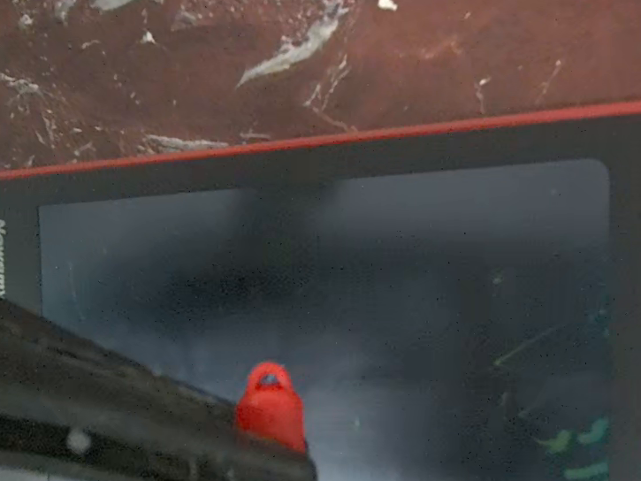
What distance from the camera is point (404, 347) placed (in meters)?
0.167

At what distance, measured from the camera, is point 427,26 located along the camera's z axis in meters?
0.177

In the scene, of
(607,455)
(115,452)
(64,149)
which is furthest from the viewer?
(64,149)

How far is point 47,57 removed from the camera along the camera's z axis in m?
0.206

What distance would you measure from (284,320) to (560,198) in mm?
80

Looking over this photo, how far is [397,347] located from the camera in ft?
0.549

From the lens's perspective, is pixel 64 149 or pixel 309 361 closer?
pixel 309 361

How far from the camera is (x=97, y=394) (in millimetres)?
70

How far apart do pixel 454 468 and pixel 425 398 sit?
0.019 metres

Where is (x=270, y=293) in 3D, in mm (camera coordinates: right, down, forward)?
(-16, 16, 177)

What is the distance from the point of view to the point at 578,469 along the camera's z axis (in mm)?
154

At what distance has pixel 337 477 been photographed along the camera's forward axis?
0.549 ft

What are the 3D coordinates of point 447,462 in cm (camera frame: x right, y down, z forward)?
(3.5, 5.8, 16.1)

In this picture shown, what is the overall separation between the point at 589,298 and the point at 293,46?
105mm

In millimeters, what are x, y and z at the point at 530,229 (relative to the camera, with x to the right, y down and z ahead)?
(54, -2, 163)

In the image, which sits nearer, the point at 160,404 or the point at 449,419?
the point at 160,404

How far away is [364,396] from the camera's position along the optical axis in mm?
168

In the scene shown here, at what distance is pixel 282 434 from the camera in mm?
80

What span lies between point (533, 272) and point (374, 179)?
49 millimetres

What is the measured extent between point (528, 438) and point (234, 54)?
13.4 centimetres

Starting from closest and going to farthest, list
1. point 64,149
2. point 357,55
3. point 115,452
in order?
point 115,452 → point 357,55 → point 64,149

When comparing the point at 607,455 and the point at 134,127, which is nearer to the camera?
the point at 607,455

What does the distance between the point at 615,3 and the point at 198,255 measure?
12.8cm
